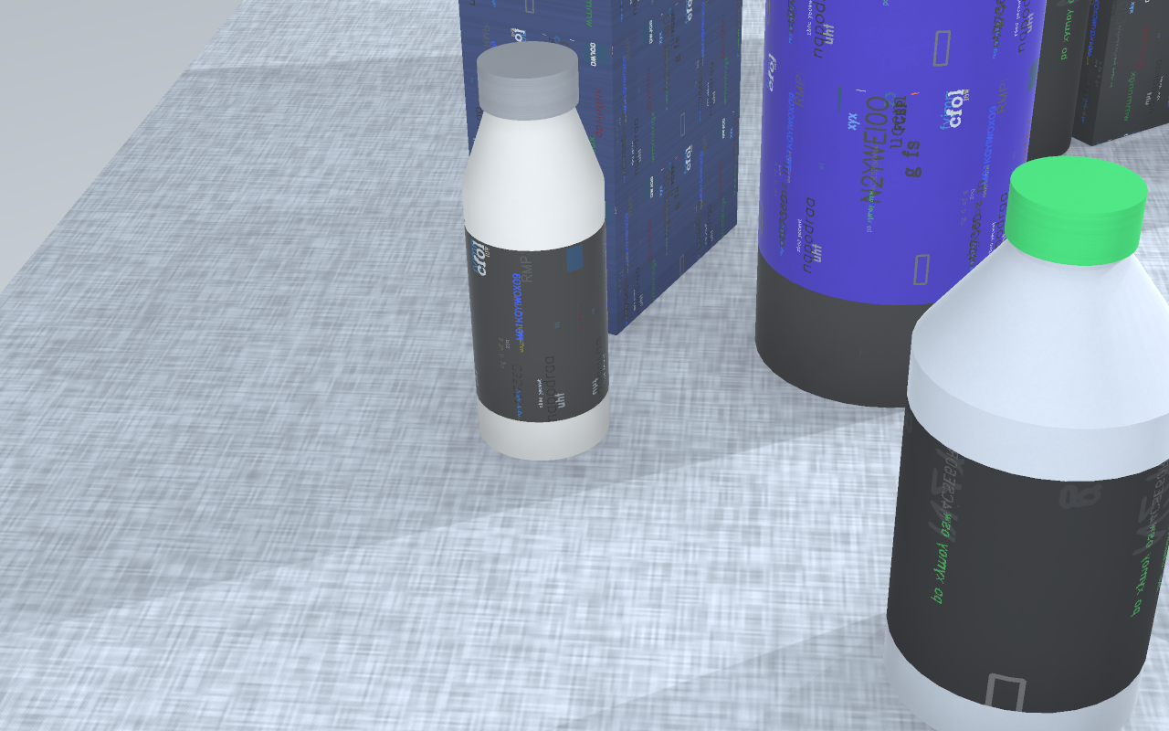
<question>The point at (975, 465) is how far from the camera? Tell me briefly.</question>
<answer>0.383m or so.</answer>
<question>Compare the point at (556, 37) with the point at (557, 623): which one is closer to the camera? Tell me briefly.</question>
<answer>Looks like the point at (557, 623).</answer>
<question>Distance of the point at (794, 98) from the lens? Tell me briefly.</question>
<answer>Approximately 0.521m.</answer>
<question>What's the distance between the point at (975, 465) and the point at (556, 37)? Tell me briefly.</question>
<answer>0.239m</answer>
<question>If I drew a straight line from the point at (546, 410) to the bottle near (536, 258), how long would it be? Tell me briefly.</question>
<answer>Roughly 0.055m in a straight line.</answer>
